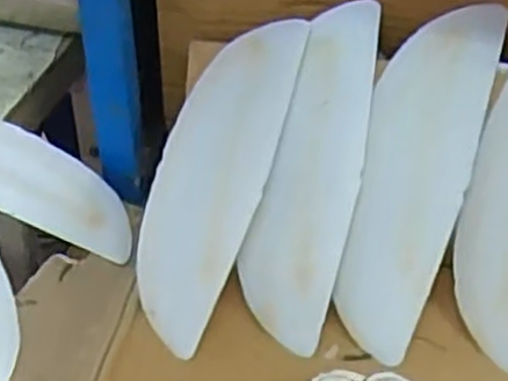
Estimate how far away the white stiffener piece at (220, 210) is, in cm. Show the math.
Edges: (285, 20), (169, 349)
Real size ≈ 22.1 cm
Size in pixels = √((285 - 169)² + (349 - 20)²) = 349 px
Focal length ≈ 840 px
Distance = focal length × real size / size in pixels = 840 × 22.1 / 349 = 53.2 cm
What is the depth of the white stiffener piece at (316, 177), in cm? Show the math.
Edges: (357, 0), (269, 334)
Real size ≈ 21.4 cm
Size in pixels = √((357 - 269)² + (334 - 0)²) = 345 px
Distance = focal length × real size / size in pixels = 840 × 21.4 / 345 = 52.1 cm
